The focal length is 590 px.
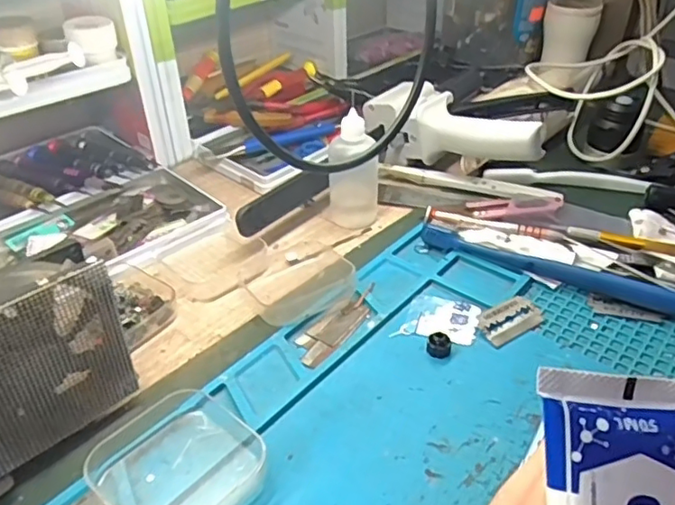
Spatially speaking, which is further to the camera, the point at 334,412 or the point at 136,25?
the point at 136,25

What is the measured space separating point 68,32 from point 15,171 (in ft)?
0.42

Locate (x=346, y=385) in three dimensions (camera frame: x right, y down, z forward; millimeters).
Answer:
(4, 69, 307)

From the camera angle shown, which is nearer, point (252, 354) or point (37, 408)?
point (37, 408)

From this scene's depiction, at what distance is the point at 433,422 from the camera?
0.939 feet

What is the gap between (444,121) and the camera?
44.4 cm

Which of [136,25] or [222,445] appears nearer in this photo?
[222,445]

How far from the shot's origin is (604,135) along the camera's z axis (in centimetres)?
47.3

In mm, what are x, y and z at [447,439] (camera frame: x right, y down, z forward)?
(52, 88, 279)

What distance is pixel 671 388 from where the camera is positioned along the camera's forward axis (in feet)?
0.55

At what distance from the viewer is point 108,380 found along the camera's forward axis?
28.2cm

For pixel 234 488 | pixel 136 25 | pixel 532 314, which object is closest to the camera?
pixel 234 488

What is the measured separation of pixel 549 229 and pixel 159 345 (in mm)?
259

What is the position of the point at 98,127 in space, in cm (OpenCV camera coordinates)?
(-21.4, -11.2, 53.2)

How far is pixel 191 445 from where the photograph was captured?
27.4cm

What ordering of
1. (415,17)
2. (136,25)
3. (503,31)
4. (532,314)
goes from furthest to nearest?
1. (415,17)
2. (503,31)
3. (136,25)
4. (532,314)

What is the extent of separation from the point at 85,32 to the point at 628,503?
0.43 m

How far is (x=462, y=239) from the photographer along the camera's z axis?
15.37 inches

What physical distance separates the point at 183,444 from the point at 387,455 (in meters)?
0.10

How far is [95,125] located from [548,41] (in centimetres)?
46.6

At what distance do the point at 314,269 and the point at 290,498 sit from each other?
0.543 ft

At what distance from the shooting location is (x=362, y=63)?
0.70 m

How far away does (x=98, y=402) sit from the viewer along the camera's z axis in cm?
28.2
